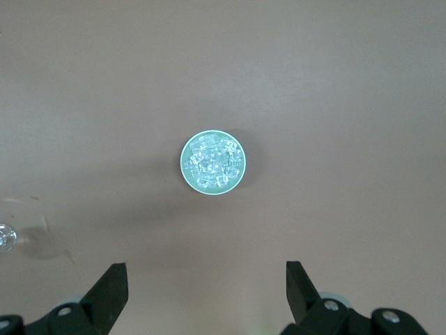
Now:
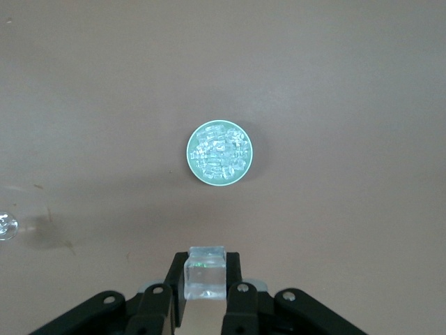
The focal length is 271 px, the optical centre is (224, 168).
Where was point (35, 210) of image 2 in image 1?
[33, 221]
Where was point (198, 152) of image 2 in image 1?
[191, 162]
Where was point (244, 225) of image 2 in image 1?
[240, 231]
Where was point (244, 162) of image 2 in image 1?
[237, 171]
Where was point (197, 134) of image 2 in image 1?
[190, 144]
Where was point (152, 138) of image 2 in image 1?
[147, 148]
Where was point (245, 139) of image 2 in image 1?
[238, 148]
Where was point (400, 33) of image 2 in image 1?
[391, 37]
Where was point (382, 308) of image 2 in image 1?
[376, 308]
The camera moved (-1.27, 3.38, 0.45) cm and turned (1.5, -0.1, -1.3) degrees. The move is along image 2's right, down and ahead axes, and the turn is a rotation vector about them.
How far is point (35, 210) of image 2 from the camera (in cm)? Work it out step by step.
In image 1: (33, 221)
Lens distortion: small
Corrected for the turn = (33, 221) rotated by (-1.5, 0.1, 1.3) degrees = (31, 224)
Disparity in y = 224 − 210 = 14 px
Pixels from centre = 224 − 168 = 56 px
Depth = (focal length × move down − pixels from centre × move ahead) ÷ disparity = (271 × 3.38 − 56 × 0.45) ÷ 14 = (915.98 − 25.2) ÷ 14 = 890.78 ÷ 14 = 63.6 cm
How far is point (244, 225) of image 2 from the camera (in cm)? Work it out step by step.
In image 1: (240, 231)
Lens distortion: small
Corrected for the turn = (240, 231) rotated by (-1.5, 0.1, 1.3) degrees = (239, 239)
Disparity in y = 239 − 225 = 14 px
Pixels from centre = 239 − 168 = 71 px
Depth = (focal length × move down − pixels from centre × move ahead) ÷ disparity = (271 × 3.38 − 71 × 0.45) ÷ 14 = (915.98 − 31.95) ÷ 14 = 884.03 ÷ 14 = 63.1 cm
